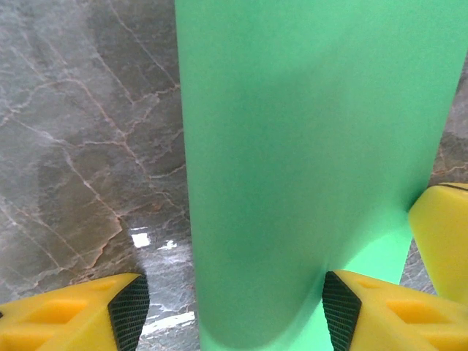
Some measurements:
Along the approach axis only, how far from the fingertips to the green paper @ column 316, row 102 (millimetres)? Roughly 12 millimetres.
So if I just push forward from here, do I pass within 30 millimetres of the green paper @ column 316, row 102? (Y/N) N
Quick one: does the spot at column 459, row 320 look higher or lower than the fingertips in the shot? Lower.
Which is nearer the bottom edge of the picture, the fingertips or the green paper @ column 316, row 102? The fingertips.
